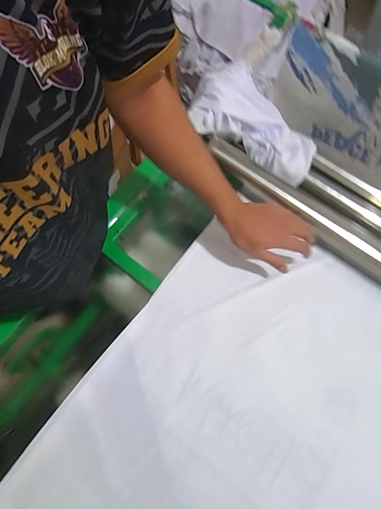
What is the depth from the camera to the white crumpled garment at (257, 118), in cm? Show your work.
Opposite edges: (203, 76), (299, 185)
Physical size across the line of sight ≈ 36.5 cm
Size in the image = sqrt((299 - 203)^2 + (185 - 76)^2) = 145 px
Focal length ≈ 320 px
Distance = focal length * physical size / size in the image = 320 * 36.5 / 145 = 80.6 cm
